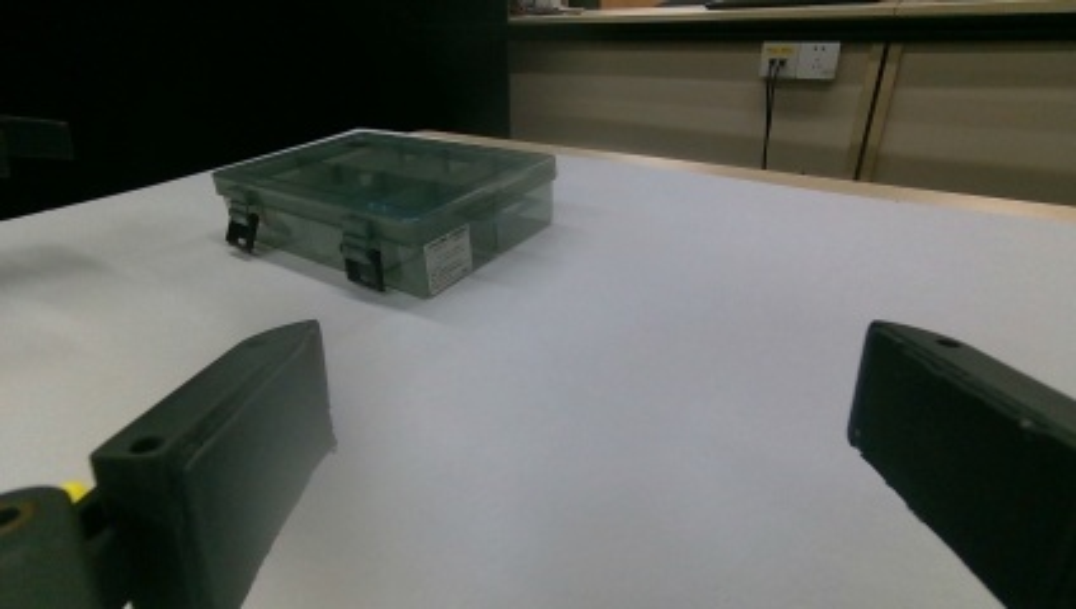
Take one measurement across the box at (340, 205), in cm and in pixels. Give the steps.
Real size ≈ 21.3 cm
Endpoints: (217, 188), (536, 233)
Size in the image = √((536 - 217)² + (233 - 188)²) = 322 px
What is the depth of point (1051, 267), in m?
0.285
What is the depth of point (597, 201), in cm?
41.1
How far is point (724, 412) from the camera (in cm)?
20.6
